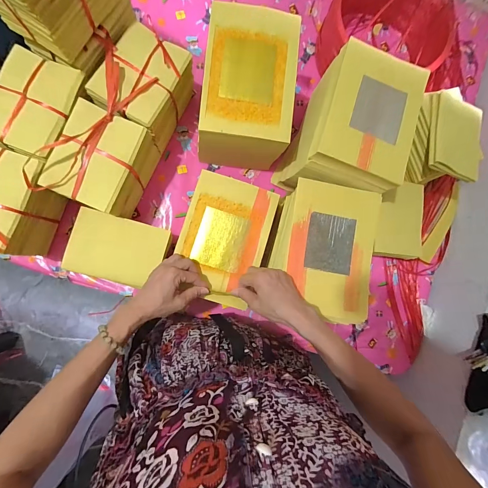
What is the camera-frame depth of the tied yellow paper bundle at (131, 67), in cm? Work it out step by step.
Edge pixels: (102, 62), (179, 118)
Real size across the view ≈ 18.7 cm
Size in pixels = √((179 − 102)² + (118 − 62)²) = 95 px
Focal length ≈ 280 px
Depth = focal length × real size ÷ size in pixels = 280 × 18.7 ÷ 95 = 55.1 cm
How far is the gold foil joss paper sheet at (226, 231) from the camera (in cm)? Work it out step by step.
Edge pixels: (242, 181), (206, 298)
Real size across the view ≈ 23.2 cm
Size in pixels = √((242 − 206)² + (298 − 181)²) = 122 px
Depth = focal length × real size ÷ size in pixels = 280 × 23.2 ÷ 122 = 53.2 cm
